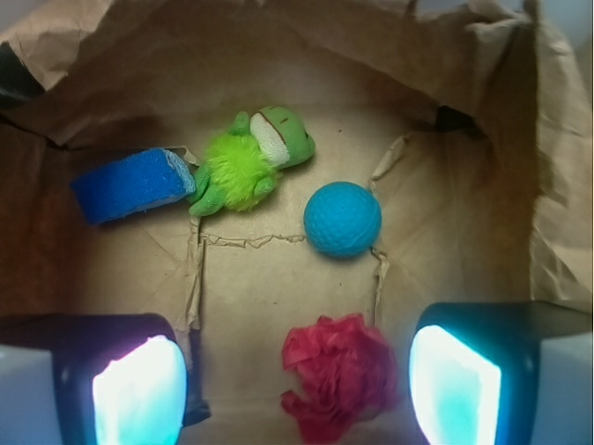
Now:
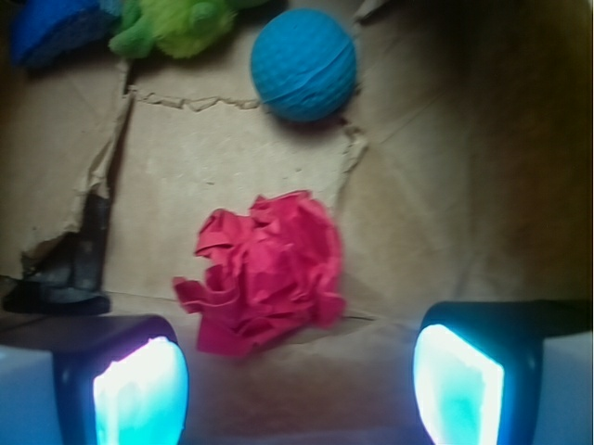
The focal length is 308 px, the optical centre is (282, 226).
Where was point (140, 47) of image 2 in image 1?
[213, 210]
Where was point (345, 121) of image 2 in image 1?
[372, 248]
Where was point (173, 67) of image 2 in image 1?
[232, 215]
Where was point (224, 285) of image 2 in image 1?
[323, 398]
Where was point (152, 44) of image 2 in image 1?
[221, 206]
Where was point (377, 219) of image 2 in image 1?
[403, 315]
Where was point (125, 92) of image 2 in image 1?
[199, 240]
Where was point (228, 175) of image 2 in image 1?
[289, 296]
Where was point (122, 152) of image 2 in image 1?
[202, 287]
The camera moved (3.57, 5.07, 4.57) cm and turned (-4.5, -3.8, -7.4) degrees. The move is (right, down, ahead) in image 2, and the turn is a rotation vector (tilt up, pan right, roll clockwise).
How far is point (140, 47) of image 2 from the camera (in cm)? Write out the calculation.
Same point in image 1: (213, 210)
Lens distortion: too large to triangulate
Depth by eye ≈ 12.7 cm
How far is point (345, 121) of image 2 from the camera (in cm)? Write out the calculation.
Same point in image 1: (372, 248)
Lens distortion: small
With the camera's turn undone = (372, 248) rotated by (4.5, 3.8, 7.4) degrees = (392, 237)
Disparity in y = 237 - 121 = 116 px
Pixels from centre = 237 - 226 = 11 px
Depth = (focal length × move down - pixels from centre × move ahead) / disparity = (308 × 5.07 - 11 × 4.57) / 116 = (1561.56 - 50.27) / 116 = 1511.29 / 116 = 13.0 cm
